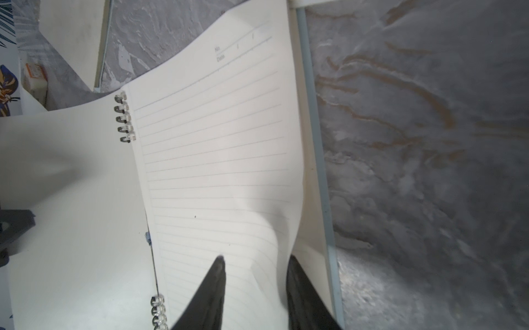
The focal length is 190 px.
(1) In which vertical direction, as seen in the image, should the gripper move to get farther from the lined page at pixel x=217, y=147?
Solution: down
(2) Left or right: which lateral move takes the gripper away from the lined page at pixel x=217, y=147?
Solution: right
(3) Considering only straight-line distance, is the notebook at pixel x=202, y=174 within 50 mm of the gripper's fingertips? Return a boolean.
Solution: False
